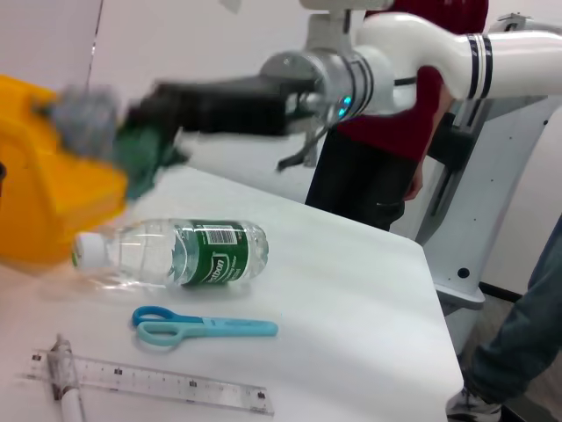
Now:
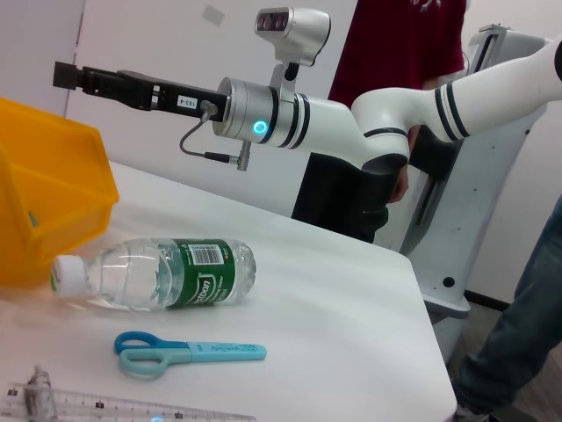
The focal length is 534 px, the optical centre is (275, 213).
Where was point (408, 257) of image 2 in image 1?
[422, 245]
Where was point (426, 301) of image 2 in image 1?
[439, 291]
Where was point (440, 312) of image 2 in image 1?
[454, 303]
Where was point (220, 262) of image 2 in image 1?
[234, 242]
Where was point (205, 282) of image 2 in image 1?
[219, 261]
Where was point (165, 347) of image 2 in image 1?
[180, 321]
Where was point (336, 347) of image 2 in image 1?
[346, 327]
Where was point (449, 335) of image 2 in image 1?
[462, 326]
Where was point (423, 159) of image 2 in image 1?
[440, 150]
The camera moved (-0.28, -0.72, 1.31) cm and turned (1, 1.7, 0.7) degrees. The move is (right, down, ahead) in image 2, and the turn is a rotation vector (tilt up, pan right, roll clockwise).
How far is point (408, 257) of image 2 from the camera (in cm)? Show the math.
Match in image 1: (422, 245)
Lens distortion: small
With the camera's turn undone = (422, 245) rotated by (-1, -1.7, -0.7) degrees = (406, 252)
Parallax in y = 252 - 257 = -5 px, too small to triangulate
Depth by eye ≈ 212.0 cm
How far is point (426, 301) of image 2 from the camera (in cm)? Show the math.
Match in image 1: (439, 291)
Lens distortion: small
With the camera's turn undone = (439, 291) rotated by (-1, -1.7, -0.7) degrees = (423, 298)
Parallax in x = 423 - 426 = -3 px, too small to triangulate
Depth by eye ≈ 211.0 cm
